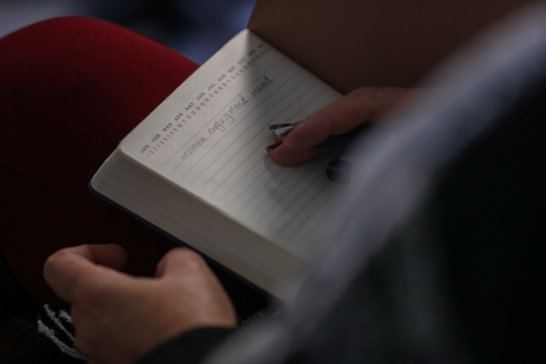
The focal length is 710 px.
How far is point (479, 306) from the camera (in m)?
0.275
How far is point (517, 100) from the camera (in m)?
0.283
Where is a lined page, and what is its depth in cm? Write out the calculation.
Location: (237, 143)
Opposite edges: (191, 76), (317, 241)
Size in pixels = √((317 - 191)² + (241 - 76)²) = 208 px
True size ≈ 11.0 cm
Distance = focal length · true size / size in pixels = 710 · 11.0 / 208 = 37.5 cm
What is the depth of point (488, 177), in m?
0.277
